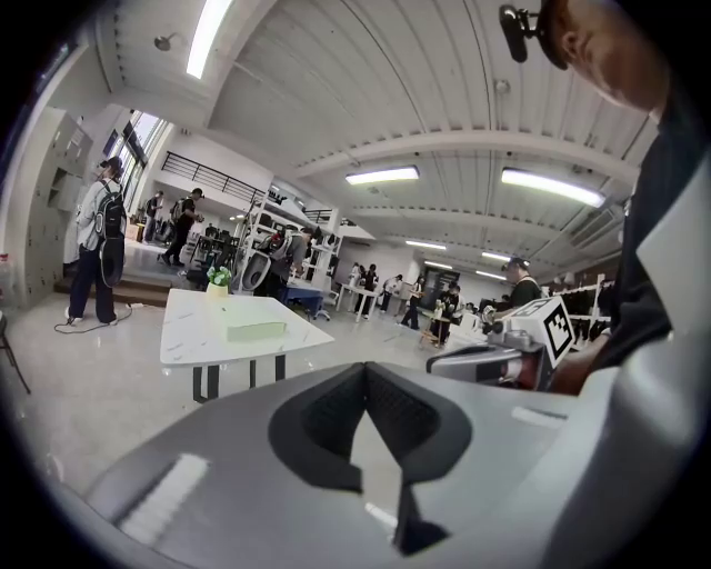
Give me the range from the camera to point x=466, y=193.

2.3 metres

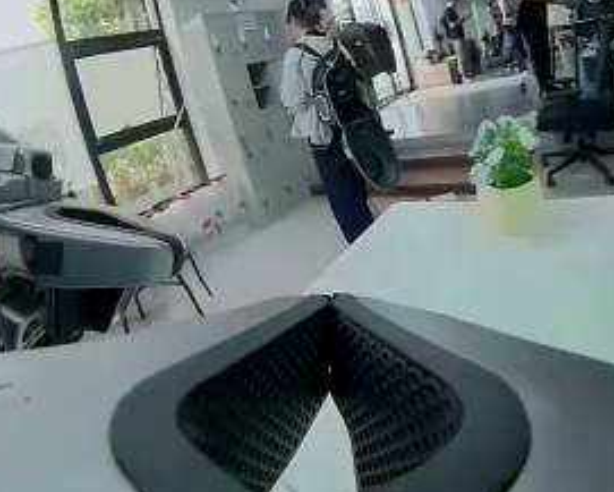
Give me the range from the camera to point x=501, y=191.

0.5 metres

